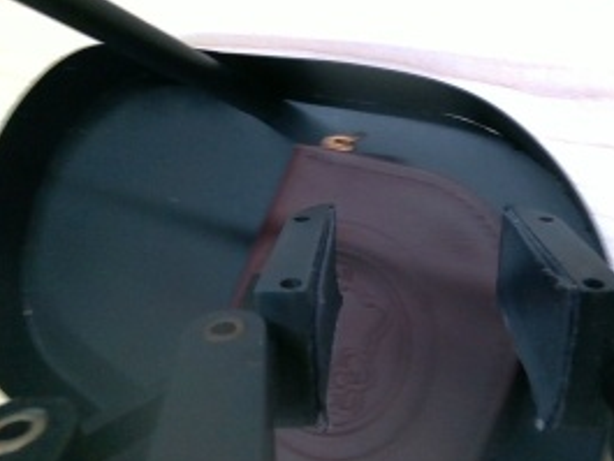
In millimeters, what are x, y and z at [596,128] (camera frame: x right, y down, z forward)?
(82, -29, 131)

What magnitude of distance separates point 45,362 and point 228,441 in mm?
235

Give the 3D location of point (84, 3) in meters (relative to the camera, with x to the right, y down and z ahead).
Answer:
(-0.058, -0.060, 0.140)

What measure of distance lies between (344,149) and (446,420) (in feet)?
0.308

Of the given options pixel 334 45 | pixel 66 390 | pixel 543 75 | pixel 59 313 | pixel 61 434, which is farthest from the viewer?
pixel 59 313

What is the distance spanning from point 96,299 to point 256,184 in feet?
0.334

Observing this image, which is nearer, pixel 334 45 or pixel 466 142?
pixel 466 142

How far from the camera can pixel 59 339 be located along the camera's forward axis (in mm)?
257

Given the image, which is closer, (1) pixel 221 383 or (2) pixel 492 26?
(1) pixel 221 383

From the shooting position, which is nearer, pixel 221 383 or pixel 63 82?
pixel 221 383

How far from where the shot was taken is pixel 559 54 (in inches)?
5.55

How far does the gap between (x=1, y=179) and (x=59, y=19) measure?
163 mm

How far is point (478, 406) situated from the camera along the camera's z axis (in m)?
0.132

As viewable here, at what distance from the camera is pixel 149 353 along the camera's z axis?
218 mm

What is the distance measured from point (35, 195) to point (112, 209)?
61mm

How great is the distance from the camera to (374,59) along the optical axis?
181 millimetres

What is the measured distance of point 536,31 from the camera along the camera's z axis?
0.146m

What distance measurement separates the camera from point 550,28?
0.472 feet

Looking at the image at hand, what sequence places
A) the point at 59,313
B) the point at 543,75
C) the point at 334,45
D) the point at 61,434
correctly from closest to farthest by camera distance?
the point at 61,434, the point at 543,75, the point at 334,45, the point at 59,313

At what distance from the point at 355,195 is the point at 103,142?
0.518 feet

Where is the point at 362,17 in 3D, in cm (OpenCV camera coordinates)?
(2.1, -8.1, 18.7)

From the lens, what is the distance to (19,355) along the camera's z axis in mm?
253

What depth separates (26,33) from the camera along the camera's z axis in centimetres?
35.0
